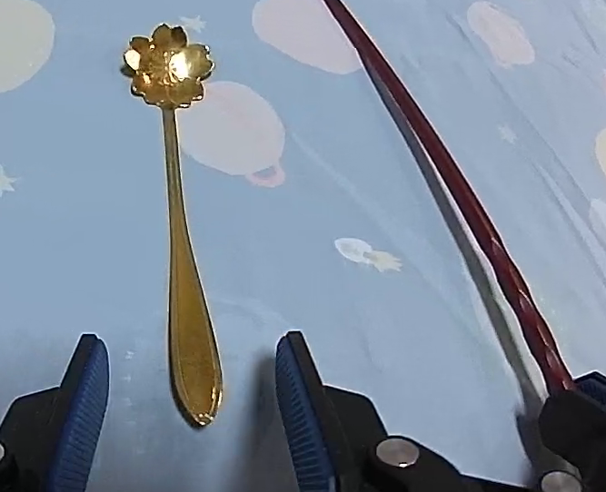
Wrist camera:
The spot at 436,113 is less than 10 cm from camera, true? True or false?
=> False.
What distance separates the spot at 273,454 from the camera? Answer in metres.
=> 0.125
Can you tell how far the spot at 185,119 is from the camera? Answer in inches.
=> 6.4
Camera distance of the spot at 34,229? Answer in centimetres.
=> 12.9
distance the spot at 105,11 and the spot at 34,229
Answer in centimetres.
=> 8.9
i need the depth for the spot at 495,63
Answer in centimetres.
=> 23.8
